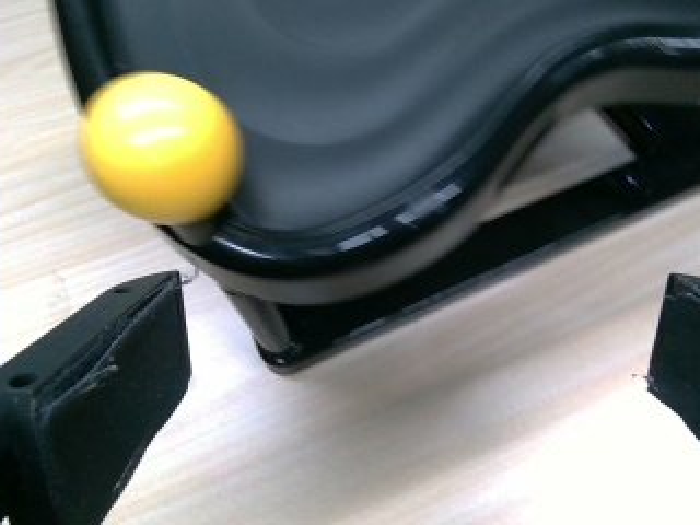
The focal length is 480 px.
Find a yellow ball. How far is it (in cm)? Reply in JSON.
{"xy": [160, 145], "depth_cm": 9.1}
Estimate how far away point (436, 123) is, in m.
0.137
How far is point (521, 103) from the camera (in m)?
0.134
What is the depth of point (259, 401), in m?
0.209
